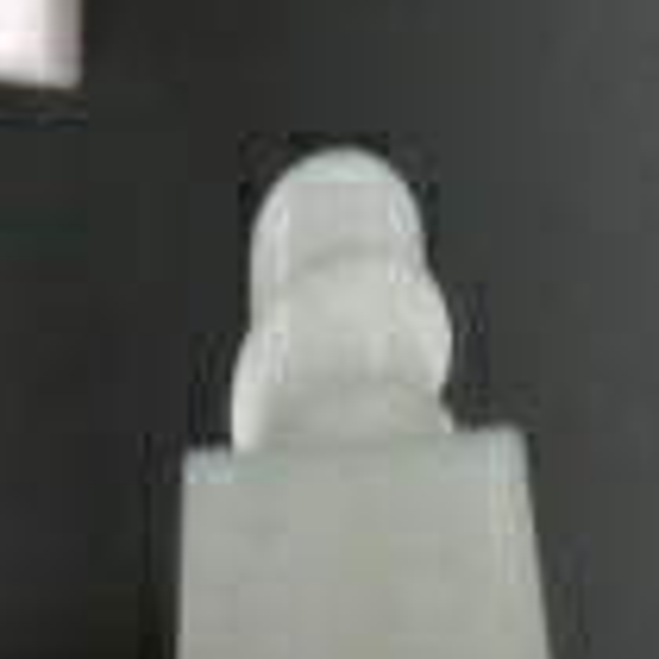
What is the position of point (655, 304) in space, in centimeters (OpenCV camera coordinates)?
(6.2, -0.3, 19.2)

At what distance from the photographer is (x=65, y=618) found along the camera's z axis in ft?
0.60

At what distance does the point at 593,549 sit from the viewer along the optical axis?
193mm

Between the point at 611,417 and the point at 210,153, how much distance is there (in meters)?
0.08

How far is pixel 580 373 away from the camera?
0.628ft

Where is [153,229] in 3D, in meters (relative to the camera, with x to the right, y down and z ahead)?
(-0.032, -0.010, 0.181)

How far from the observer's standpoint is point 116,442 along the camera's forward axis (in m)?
0.18

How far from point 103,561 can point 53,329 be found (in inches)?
1.03

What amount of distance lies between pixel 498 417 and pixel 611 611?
3.1 centimetres

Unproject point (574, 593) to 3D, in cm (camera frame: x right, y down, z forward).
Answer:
(4.7, 2.9, 19.4)

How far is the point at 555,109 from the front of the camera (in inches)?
7.40

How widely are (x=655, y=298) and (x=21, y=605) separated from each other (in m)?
0.12

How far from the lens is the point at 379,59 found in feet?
0.60

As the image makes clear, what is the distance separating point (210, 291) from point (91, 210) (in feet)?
0.08

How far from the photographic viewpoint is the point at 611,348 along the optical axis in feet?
0.63

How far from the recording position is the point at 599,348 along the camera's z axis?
0.19 metres

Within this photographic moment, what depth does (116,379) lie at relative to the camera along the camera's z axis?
0.597 ft
